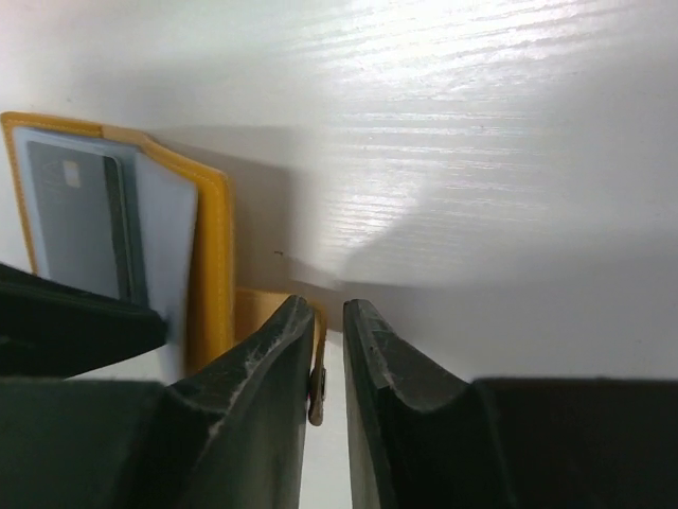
Relative to my fingertips, how far to the side is the thin credit card at (77, 177)?
Options: left by 10.4 centimetres | right by 10.4 centimetres

left by 10.4 centimetres

With 3 centimetres more along my pointing direction, would I still be short of the thin credit card at (77, 177)?
Options: Yes | No

Yes

